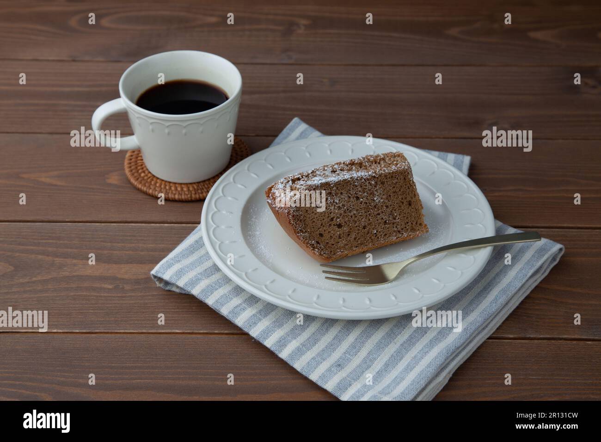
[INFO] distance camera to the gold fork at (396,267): 0.679 m
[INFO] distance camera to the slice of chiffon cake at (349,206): 0.707 m
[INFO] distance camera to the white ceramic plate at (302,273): 0.690 m
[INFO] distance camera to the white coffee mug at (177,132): 0.739 m
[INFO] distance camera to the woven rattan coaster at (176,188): 0.778 m
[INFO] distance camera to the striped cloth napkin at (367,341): 0.655 m
